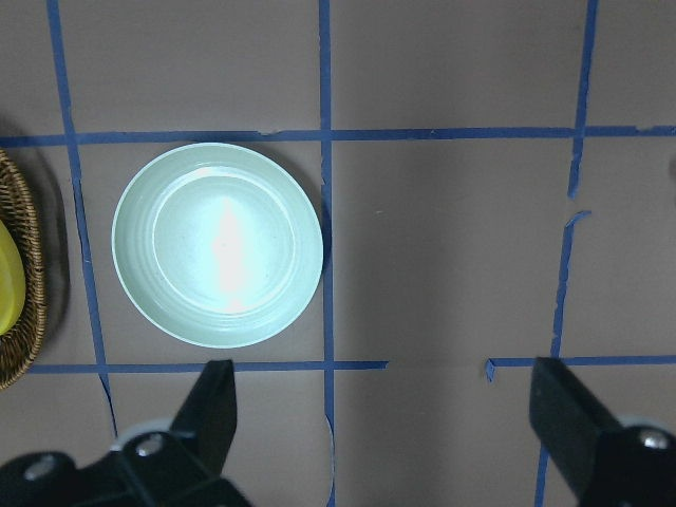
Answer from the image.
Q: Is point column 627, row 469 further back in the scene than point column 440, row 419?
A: no
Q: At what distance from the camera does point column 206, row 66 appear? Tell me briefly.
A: Depth: 44.9 centimetres.
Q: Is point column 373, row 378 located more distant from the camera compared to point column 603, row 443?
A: yes
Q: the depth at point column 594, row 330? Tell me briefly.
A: 51.9 centimetres.
